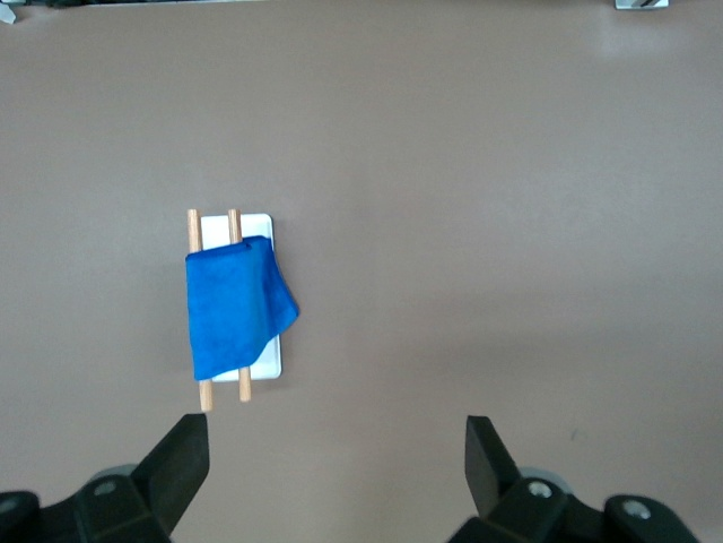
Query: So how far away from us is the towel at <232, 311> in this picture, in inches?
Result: 21
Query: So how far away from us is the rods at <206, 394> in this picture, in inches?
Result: 21
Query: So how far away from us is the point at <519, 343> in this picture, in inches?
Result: 26
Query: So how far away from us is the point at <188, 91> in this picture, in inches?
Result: 25
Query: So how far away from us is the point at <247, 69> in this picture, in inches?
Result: 25
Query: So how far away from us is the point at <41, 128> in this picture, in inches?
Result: 24
